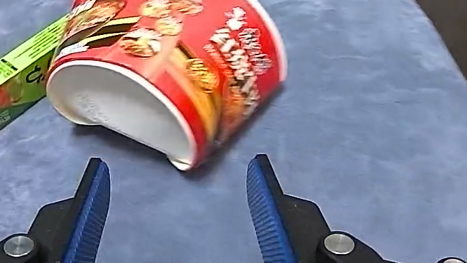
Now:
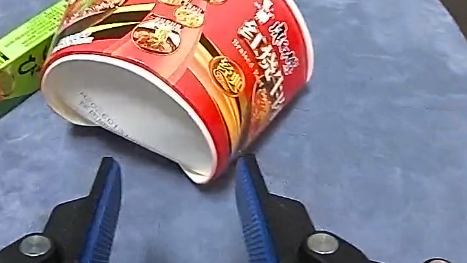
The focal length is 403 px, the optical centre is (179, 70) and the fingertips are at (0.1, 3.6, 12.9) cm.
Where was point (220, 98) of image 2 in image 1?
[195, 94]
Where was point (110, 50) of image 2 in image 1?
[101, 56]
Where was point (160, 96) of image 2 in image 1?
[146, 95]
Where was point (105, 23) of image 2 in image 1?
[97, 34]
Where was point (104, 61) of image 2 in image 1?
[97, 65]
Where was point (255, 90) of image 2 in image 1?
[227, 87]
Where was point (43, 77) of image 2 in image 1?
[47, 83]
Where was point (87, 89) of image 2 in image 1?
[85, 91]
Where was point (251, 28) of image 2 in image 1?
[224, 34]
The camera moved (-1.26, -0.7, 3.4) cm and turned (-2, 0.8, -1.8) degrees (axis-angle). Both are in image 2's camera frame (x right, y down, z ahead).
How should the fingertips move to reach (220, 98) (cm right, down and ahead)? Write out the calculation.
In image 1: (195, 94)
Lens distortion: small
With the camera's turn undone = (195, 94) rotated by (2, -0.8, 1.8) degrees = (189, 80)
Shift in x = 189 − 220 = -31 px
Pixels from centre = 189 − 179 = 10 px
Depth = (focal length × move right − pixels from centre × move ahead) ÷ shift = (403 × (-1.26) − 10 × 3.4) ÷ (-31) = (-507.78 − 34) ÷ (-31) = -541.78 ÷ (-31) = 17.5 cm
Right of the camera = (x − centre x) × depth ÷ focal length = (220 − 179) × 17.5 ÷ 403 = 1.8 cm
Down from the camera = (y − centre y) × depth ÷ focal length = (98 − 70) × 17.5 ÷ 403 = 1.2 cm
From the fingertips = (right, down, depth) − fingertips = (1.8, 1.2, 17.5) − (0.1, 3.6, 12.9) = (1.7, -2.4, 4.6) cm
Between the fingers? no
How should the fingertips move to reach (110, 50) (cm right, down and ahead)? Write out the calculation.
In image 1: (101, 56)
Lens distortion: small
With the camera's turn undone = (101, 56) rotated by (2, -0.8, 1.8) degrees = (96, 39)
Shift in x = 96 − 110 = -14 px
Pixels from centre = 96 − 179 = -83 px
Depth = (focal length × move right − pixels from centre × move ahead) ÷ shift = (403 × (-1.26) − (-83) × 3.4) ÷ (-14) = (-507.78 − (-282.2)) ÷ (-14) = -225.58 ÷ (-14) = 16.1 cm
Right of the camera = (x − centre x) × depth ÷ focal length = (110 − 179) × 16.1 ÷ 403 = -2.8 cm
Down from the camera = (y − centre y) × depth ÷ focal length = (50 − 70) × 16.1 ÷ 403 = -0.8 cm
From the fingertips = (right, down, depth) − fingertips = (-2.8, -0.8, 16.1) − (0.1, 3.6, 12.9) = (-2.9, -4.4, 3.2) cm
Between the fingers? no
